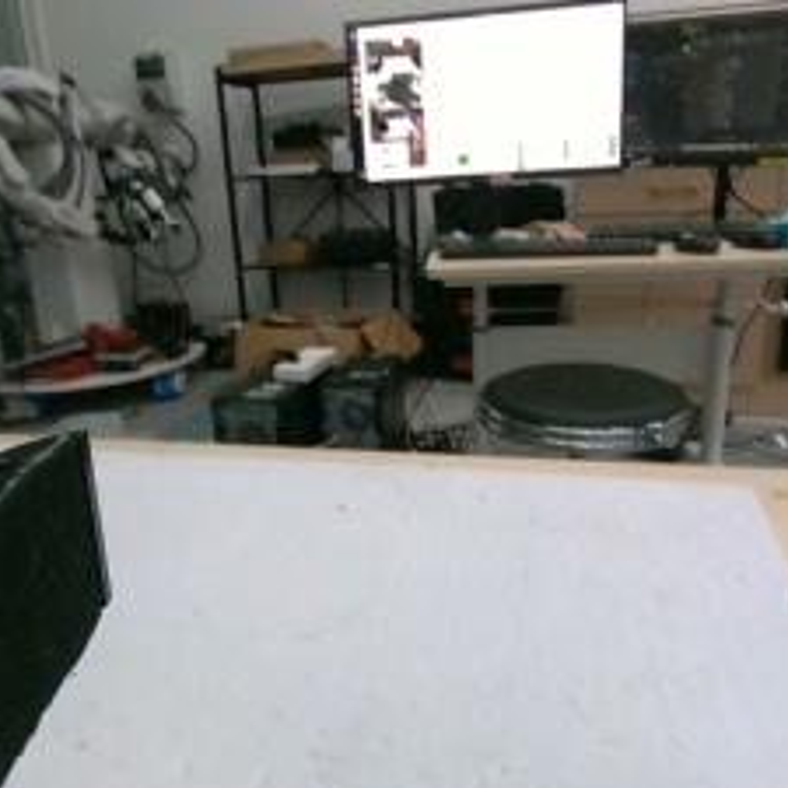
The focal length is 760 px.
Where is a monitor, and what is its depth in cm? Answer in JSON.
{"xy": [485, 85], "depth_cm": 171.2}
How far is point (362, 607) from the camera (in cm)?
35.0
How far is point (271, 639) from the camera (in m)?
0.330
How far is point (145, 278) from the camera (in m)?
3.766
